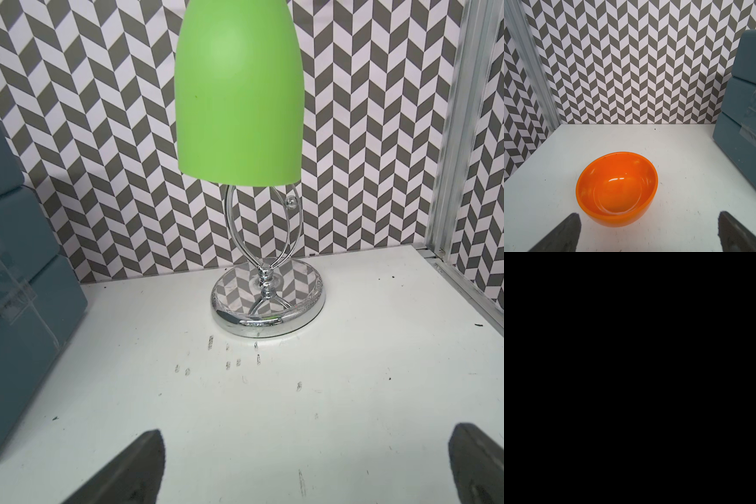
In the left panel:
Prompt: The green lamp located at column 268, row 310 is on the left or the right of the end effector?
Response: Left!

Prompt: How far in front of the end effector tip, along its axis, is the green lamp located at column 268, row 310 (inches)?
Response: 8.7 inches ahead.

